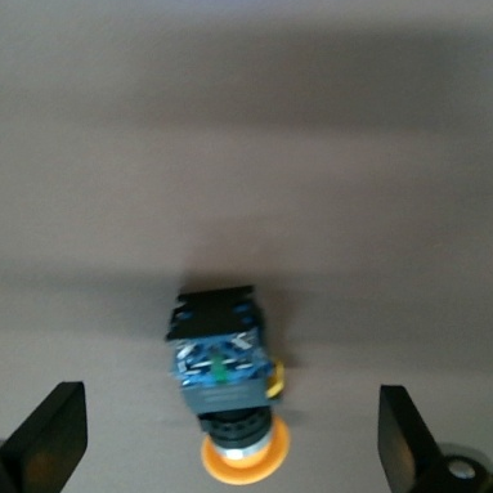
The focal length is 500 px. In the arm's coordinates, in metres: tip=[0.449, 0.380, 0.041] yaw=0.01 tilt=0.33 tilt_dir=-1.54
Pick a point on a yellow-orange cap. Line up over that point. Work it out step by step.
Yellow-orange cap: pixel (246, 462)
Spot straight below the gripper: (240, 358)
Error right in the picture ≈ 0.000 m
Error up in the picture ≈ -0.057 m
Picture right, in the arm's axes = (cos(yaw), sin(yaw)) = (cos(0.01), sin(0.01)) = (1.000, 0.010)
Picture up, in the arm's axes = (-sin(yaw), cos(yaw)) = (-0.010, 1.000)
Move = error right * picture right + error up * picture up = 0.000 * (1.000, 0.010) + (-0.057) * (-0.010, 1.000) = (0.001, -0.057) m
Goal = tip + move = (0.449, 0.380) + (0.001, -0.057) = (0.450, 0.323) m
Length of the move = sqrt(0.001^2 + (-0.057)^2) = 0.057 m
Lined up before the move (within 0.02 m)? 0.057 >= 0.02, so no
